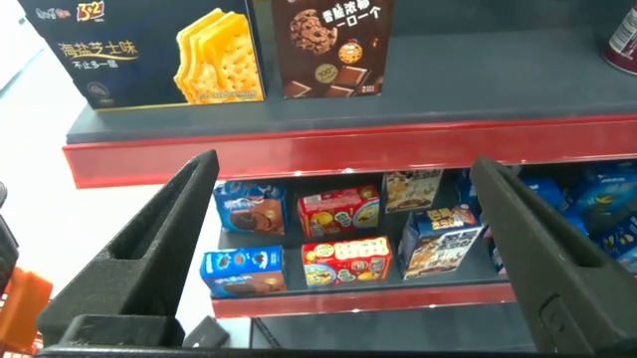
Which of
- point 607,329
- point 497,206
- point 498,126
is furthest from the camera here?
point 498,126

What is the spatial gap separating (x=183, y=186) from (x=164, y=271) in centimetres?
2.8

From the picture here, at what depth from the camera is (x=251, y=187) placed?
0.601 metres

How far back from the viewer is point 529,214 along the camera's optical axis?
9.4cm

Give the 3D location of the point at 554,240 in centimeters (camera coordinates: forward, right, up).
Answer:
(8.7, 6.4, -1.5)

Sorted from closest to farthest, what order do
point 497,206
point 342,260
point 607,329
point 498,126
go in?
point 607,329, point 497,206, point 498,126, point 342,260

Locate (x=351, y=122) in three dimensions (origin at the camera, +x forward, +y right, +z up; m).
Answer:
(0.281, 0.029, 0.052)

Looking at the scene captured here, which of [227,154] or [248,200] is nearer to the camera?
[227,154]

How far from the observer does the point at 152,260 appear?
0.079 m

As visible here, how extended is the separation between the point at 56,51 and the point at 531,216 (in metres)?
0.340

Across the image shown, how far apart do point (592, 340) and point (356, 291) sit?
0.547 meters

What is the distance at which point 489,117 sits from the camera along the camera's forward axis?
282 millimetres

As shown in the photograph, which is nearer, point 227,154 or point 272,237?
point 227,154

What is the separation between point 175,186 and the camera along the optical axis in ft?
0.334

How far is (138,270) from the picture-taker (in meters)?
0.076

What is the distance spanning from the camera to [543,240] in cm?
8.6

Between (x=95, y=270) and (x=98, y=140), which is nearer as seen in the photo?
(x=95, y=270)

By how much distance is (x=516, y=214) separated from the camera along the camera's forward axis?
0.318 feet

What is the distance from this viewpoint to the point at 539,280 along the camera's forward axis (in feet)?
0.286

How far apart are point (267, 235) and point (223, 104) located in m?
0.389

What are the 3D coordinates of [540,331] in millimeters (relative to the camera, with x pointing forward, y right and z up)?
(87, 60, -40)

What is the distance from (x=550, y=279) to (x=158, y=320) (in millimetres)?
94

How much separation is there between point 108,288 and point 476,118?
29.2 cm
